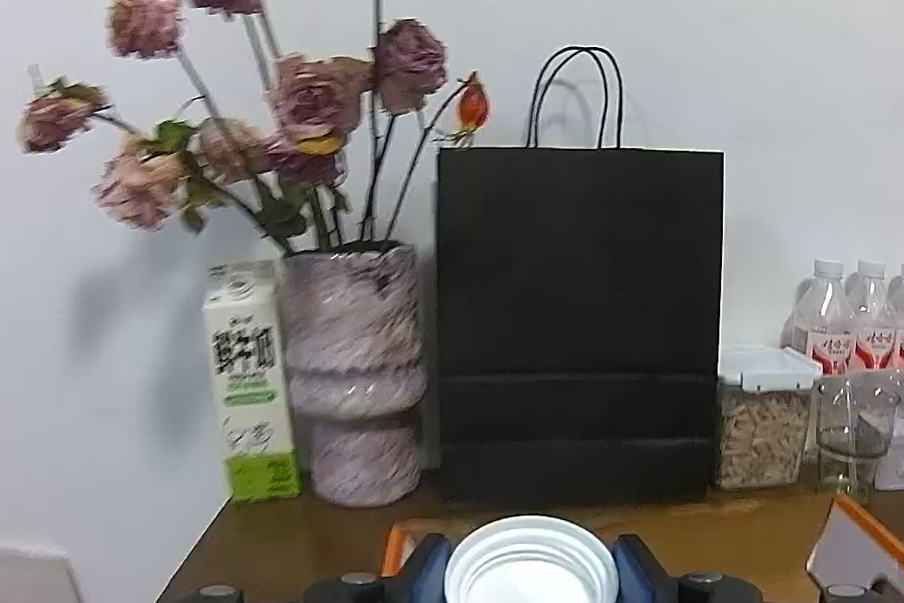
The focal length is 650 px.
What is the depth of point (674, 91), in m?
0.62
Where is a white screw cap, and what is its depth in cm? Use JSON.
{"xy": [531, 596], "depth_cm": 13.3}
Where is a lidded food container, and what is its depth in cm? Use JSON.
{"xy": [764, 422], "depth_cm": 61.0}
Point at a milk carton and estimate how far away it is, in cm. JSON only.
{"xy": [250, 382], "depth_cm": 58.3}
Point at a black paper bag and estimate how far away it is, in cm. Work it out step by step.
Pixel: (579, 330)
Opposite edges: (571, 505), (578, 148)
Size in the image = √((578 − 571)² + (505 − 148)²) = 357 px
Real size ≈ 32.7 cm
Distance from the camera = focal length × real size ÷ size in the image = 650 × 32.7 ÷ 357 = 59.5 cm
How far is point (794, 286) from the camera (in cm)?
68.5
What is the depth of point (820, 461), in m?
0.61
